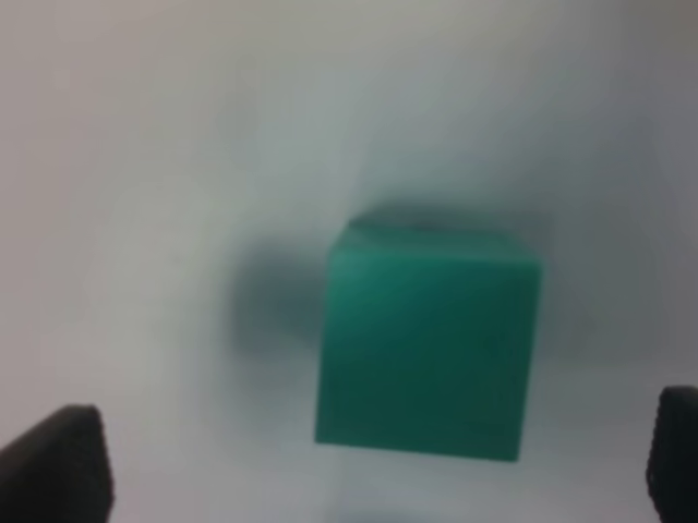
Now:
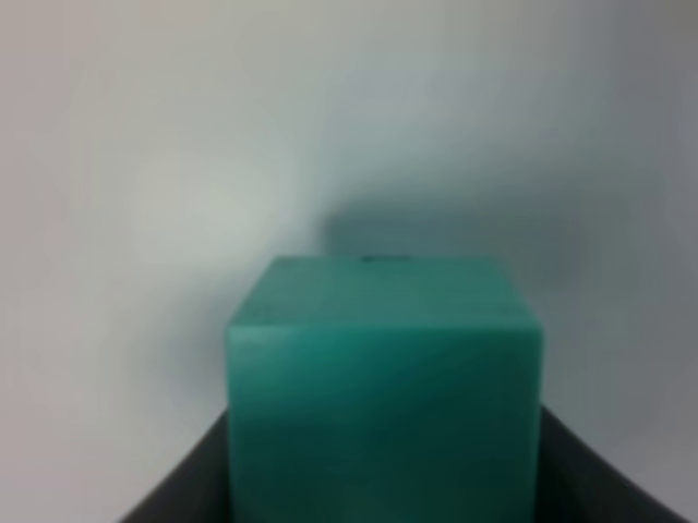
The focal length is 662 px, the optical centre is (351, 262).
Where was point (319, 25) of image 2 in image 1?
out of view
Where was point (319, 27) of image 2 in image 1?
out of view
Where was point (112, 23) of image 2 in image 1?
out of view
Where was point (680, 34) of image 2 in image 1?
out of view
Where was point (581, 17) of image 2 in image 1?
out of view
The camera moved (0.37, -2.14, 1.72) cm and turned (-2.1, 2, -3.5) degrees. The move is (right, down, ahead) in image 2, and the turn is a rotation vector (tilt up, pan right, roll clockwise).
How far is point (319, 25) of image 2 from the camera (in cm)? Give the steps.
Match in image 1: out of view, so can't triangulate
Depth ≈ 12.9 cm
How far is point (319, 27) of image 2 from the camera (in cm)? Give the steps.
Match in image 1: out of view, so can't triangulate
Depth ≈ 12.9 cm
